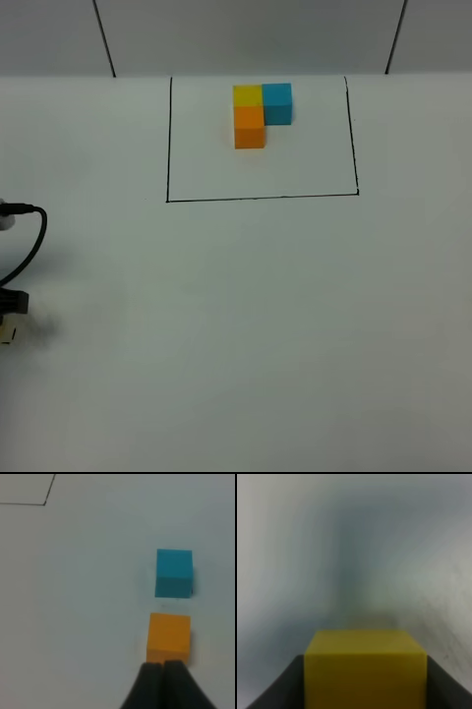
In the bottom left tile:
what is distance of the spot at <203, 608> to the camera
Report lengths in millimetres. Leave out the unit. 406
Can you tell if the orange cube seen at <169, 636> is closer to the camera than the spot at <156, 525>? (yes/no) Yes
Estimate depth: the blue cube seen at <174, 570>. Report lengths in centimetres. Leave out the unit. 39.2
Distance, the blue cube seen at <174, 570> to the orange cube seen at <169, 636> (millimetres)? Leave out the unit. 89
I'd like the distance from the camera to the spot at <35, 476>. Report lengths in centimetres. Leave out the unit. 59.0
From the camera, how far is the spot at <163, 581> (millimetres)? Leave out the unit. 398
